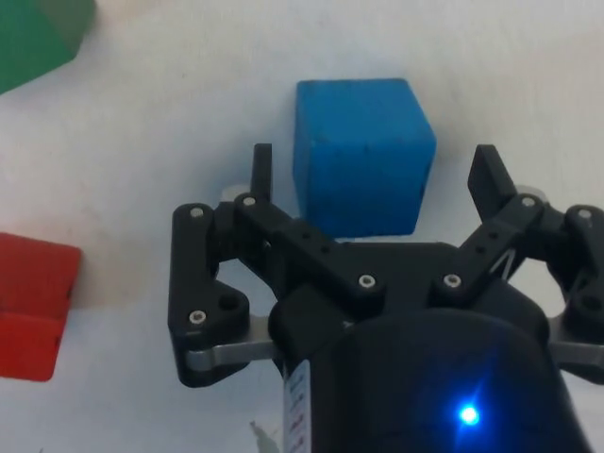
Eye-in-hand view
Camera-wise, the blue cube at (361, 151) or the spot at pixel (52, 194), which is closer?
the blue cube at (361, 151)
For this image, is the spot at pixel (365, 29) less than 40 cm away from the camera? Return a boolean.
true
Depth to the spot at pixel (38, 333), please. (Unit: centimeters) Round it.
26 cm
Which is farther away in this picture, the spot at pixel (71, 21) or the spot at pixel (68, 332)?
the spot at pixel (68, 332)
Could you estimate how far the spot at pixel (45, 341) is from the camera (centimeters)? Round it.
26 cm
